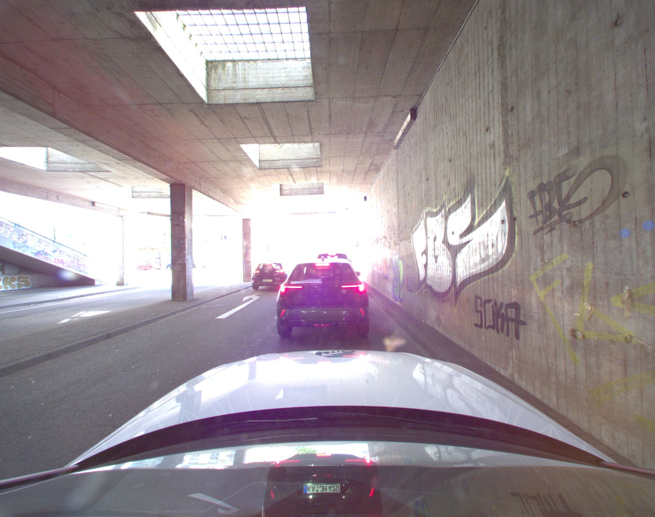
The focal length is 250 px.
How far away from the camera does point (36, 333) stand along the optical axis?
4863mm

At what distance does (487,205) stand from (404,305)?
424 cm

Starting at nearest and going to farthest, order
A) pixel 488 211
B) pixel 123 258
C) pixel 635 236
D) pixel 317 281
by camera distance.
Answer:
1. pixel 635 236
2. pixel 488 211
3. pixel 317 281
4. pixel 123 258

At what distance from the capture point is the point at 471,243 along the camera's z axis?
11.6ft

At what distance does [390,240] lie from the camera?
8403 mm

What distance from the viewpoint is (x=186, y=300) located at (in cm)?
853

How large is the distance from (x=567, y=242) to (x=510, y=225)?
2.26 feet

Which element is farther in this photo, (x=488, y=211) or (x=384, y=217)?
(x=384, y=217)

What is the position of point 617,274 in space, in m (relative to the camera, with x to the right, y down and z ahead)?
(2.06, 0.12, 1.77)

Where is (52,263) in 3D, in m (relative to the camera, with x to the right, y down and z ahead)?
(-15.08, 0.35, 13.20)

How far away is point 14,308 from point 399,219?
14.0 metres

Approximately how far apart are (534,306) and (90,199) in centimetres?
1865

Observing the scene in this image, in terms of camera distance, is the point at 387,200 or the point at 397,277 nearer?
the point at 397,277

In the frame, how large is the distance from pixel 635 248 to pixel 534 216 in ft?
2.90

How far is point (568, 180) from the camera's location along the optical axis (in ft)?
6.91

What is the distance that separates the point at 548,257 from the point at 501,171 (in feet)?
3.88

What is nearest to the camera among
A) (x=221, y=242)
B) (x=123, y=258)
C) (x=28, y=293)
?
(x=28, y=293)

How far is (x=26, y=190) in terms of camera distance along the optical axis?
1069 cm

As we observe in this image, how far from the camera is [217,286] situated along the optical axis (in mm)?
14142

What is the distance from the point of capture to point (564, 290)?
2.17 meters

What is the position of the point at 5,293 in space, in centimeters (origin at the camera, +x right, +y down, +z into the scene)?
(-1584, 174, 1190)

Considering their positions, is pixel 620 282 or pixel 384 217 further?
pixel 384 217

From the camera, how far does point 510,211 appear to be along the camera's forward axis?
109 inches
